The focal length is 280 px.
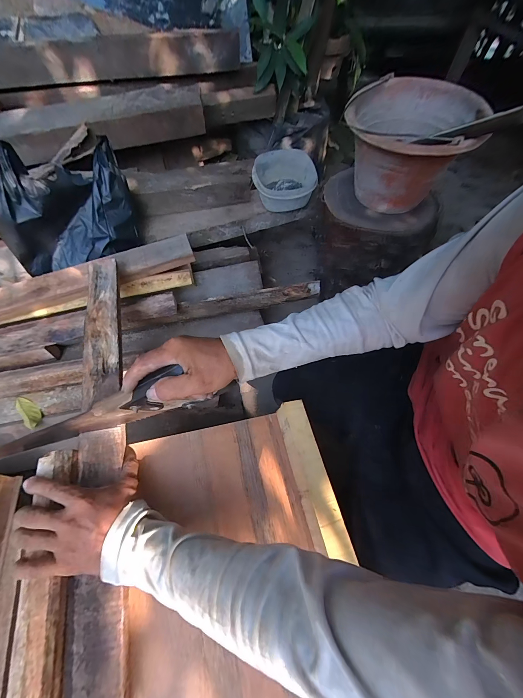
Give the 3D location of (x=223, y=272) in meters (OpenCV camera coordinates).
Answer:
(-0.107, -0.217, 0.780)

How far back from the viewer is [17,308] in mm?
638

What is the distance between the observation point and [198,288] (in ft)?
2.463

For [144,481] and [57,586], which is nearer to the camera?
[57,586]

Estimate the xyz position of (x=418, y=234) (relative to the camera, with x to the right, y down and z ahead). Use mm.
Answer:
(339, -248, 597)

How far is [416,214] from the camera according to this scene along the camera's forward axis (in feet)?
2.020

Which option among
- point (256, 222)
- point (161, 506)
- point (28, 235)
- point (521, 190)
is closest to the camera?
point (521, 190)

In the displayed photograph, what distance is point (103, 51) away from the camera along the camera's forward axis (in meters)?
0.818

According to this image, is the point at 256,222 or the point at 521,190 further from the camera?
the point at 256,222

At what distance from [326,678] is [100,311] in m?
0.600

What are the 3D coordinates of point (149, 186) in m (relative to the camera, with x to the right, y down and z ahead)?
(-0.297, -0.429, 0.731)

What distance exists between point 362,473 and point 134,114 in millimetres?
1091

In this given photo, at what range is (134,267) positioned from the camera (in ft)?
2.201

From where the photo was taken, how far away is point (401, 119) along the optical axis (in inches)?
23.69

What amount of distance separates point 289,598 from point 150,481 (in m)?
0.277

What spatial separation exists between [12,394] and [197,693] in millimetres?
651

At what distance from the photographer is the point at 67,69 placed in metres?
0.816

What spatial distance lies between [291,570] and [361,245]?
60.8cm

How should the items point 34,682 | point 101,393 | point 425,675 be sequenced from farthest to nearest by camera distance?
1. point 101,393
2. point 34,682
3. point 425,675

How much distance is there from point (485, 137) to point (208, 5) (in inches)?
54.89

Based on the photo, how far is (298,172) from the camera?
32.09 inches

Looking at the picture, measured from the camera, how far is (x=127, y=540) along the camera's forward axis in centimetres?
33.0
